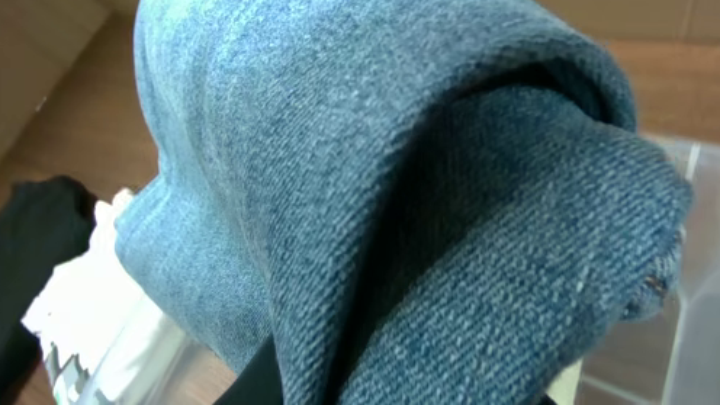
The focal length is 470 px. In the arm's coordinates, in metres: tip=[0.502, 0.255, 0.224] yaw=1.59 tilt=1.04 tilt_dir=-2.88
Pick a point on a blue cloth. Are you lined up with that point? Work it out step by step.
Blue cloth: pixel (411, 208)
Spot straight below the gripper: (390, 315)
Gap right in the picture ≈ 0.016 m
Gap up in the picture ≈ 0.007 m
Picture right, in the arm's axes = (cos(yaw), sin(yaw)) = (cos(1.59), sin(1.59)) = (-0.019, 1.000)
Picture up, in the arm's axes = (-sin(yaw), cos(yaw)) = (-1.000, -0.019)
Move = gap right * picture right + gap up * picture up = 0.016 * (-0.019, 1.000) + 0.007 * (-1.000, -0.019) = (-0.007, 0.016) m
New position = tip + move = (0.502, 0.255) + (-0.007, 0.016) = (0.495, 0.271) m
Distance to move = sqrt((-0.007)^2 + 0.016^2) = 0.017 m
Lined up (within 0.02 m)? 0.017 < 0.02, so yes
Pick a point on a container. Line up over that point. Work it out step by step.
Container: pixel (684, 359)
Spot straight below the gripper: (390, 315)
Gap right in the picture ≈ 0.081 m
Gap up in the picture ≈ 0.017 m, ignoring height (the point only appears below the landing spot because of the viewpoint)
Picture right, in the arm's axes = (cos(yaw), sin(yaw)) = (cos(1.59), sin(1.59)) = (-0.019, 1.000)
Picture up, in the arm's axes = (-sin(yaw), cos(yaw)) = (-1.000, -0.019)
Move = gap right * picture right + gap up * picture up = 0.081 * (-0.019, 1.000) + 0.017 * (-1.000, -0.019) = (-0.019, 0.081) m
New position = tip + move = (0.502, 0.255) + (-0.019, 0.081) = (0.483, 0.336) m
Distance to move = sqrt((-0.019)^2 + 0.081^2) = 0.083 m
Lined up already (within 0.02 m)? 0.083 >= 0.02, so no
